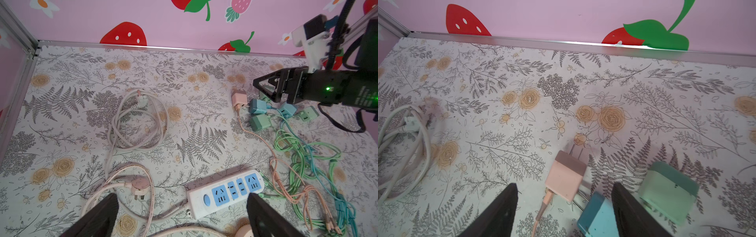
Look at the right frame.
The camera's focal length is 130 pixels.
<question>Along the viewing direction, how far away is the pink plug located at <565, 177> (inches)? No need to be exact.</question>
<answer>7 inches</answer>
<question>What is the depth value of the green plug located at <668, 195> (inches)? No need to be exact.</question>
<answer>5 inches</answer>
<question>Okay, how far behind the surface at <615, 105> does the back wall rail located at <582, 43> sit (inches)? No need to be exact.</question>
<answer>3 inches</answer>
<question>Find the distance between the surface at <437, 200> and the camera. Use inches. No need to be exact.</question>
<answer>8 inches</answer>
<question>How far is the surface at <706, 109> from where the picture was taken (inches)? No need to be exact.</question>
<answer>7 inches</answer>
